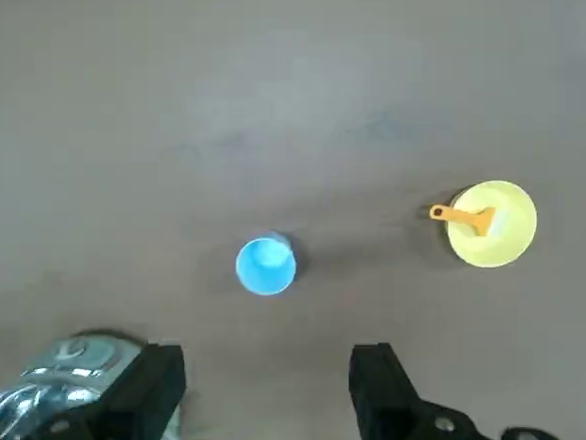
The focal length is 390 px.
Query: Estimate the camera's range to the blue cup at pixel (265, 264). Answer in centimetres.
Result: 57 cm.
Query: What depth would a depth sensor at the camera report for the spot at pixel (369, 28)? Answer in centimetres.
Result: 52 cm.
Query: the spot at pixel (477, 108) further than 30 cm from cam
Result: Yes.
Query: how far apart the spot at pixel (369, 28) and the blue cup at pixel (265, 264)
Answer in centimetres.
Result: 35 cm.
Query: Tell me the distance from the viewpoint to the spot at pixel (408, 275). Answer in centimetres.
Result: 58 cm.
Query: what is distance of the spot at pixel (15, 393) to the camera
Answer in centimetres.
Result: 51 cm.
Query: Estimate depth: the spot at pixel (288, 30). Answer in centimetres.
Result: 52 cm.
